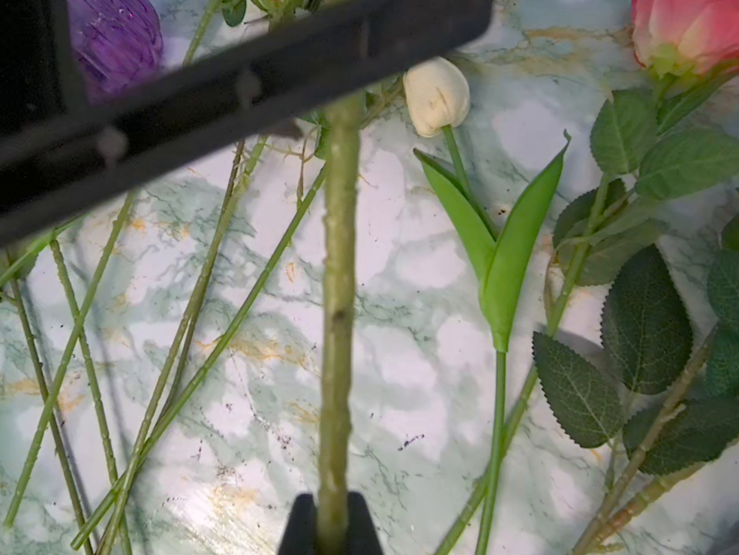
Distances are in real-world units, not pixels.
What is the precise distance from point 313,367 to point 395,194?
0.361ft

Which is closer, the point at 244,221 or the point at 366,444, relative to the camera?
the point at 366,444

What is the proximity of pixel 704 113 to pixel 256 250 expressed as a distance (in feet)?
0.88

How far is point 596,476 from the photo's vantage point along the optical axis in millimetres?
276

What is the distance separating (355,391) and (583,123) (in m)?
0.20

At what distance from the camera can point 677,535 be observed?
0.27 metres

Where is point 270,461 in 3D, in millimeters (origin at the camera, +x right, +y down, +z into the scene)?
(-59, 99, 297)

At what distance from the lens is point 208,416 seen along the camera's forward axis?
306mm

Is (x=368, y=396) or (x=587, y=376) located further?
(x=368, y=396)

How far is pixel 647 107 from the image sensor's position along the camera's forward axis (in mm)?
277

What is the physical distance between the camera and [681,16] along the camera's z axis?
25.6 cm

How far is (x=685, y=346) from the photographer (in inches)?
10.86

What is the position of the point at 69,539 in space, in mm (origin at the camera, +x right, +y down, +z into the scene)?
(-188, 152, 306)

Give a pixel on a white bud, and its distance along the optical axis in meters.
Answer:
(438, 95), 0.291 meters

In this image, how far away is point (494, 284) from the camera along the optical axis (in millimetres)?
284

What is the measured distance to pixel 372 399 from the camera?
0.968 ft

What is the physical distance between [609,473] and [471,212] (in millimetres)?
138

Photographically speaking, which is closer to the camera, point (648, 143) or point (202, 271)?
point (648, 143)
